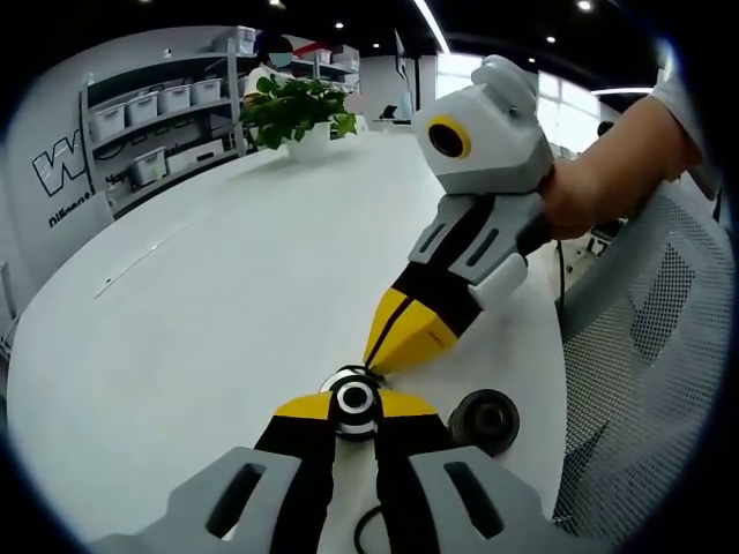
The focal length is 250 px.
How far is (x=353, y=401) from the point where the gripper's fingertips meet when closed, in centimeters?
1.2

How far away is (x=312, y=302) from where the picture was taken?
207 millimetres

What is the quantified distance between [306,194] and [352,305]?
30.8cm

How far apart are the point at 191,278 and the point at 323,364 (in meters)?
0.202

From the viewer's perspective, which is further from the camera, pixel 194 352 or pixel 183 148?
pixel 183 148

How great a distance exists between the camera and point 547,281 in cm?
22.6

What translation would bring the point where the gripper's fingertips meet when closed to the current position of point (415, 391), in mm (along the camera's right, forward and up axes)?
(28, 27, -11)

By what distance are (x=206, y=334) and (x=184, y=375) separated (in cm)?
4.4

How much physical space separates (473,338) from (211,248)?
0.330 meters

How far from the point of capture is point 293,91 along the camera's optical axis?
1.739ft

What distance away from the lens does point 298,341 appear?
0.573ft

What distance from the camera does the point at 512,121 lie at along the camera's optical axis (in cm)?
8.3

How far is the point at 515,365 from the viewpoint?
15.1 centimetres

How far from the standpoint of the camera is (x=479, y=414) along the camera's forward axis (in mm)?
109

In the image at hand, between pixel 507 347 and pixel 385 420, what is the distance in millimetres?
132

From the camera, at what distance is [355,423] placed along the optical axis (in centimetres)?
11.2

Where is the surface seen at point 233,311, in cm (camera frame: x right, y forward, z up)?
(-11.9, 19.8, -2.6)

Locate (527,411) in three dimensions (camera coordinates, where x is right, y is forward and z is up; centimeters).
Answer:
(10.8, 12.1, -8.7)

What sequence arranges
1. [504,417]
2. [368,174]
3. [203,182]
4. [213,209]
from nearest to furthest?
1. [504,417]
2. [213,209]
3. [368,174]
4. [203,182]

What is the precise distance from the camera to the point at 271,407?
13.2cm

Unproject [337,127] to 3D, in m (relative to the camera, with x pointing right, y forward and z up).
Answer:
(-0.080, 0.598, 0.441)

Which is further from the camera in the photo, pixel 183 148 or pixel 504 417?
pixel 183 148

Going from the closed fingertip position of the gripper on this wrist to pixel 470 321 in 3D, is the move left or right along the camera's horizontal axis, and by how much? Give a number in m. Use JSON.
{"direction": "right", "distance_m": 0.050}

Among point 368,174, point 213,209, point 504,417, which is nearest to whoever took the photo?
point 504,417

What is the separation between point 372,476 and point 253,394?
3.60 inches

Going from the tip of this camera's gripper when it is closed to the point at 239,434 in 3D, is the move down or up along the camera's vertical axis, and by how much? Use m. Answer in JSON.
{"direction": "down", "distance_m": 0.035}

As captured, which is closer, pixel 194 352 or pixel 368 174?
pixel 194 352
